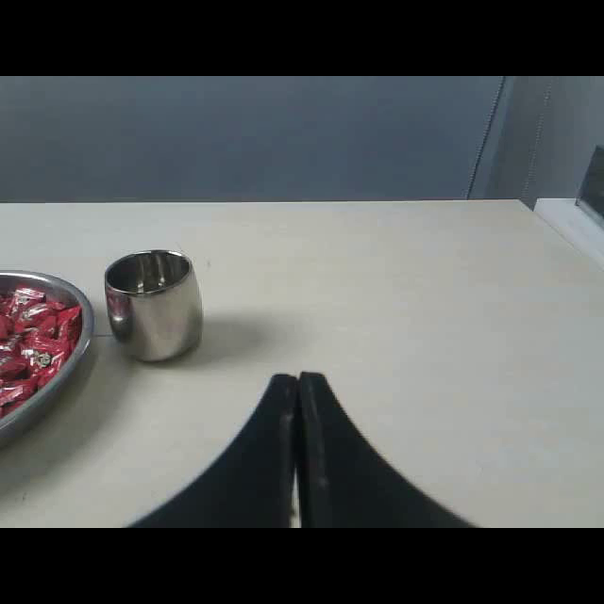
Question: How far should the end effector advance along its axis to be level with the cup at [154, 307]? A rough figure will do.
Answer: Counting only the direction the gripper points, the cup at [154, 307] is ahead of the jaw tips by 9 inches.

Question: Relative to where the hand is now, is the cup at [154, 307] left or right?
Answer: The cup at [154, 307] is positioned to the gripper's left.

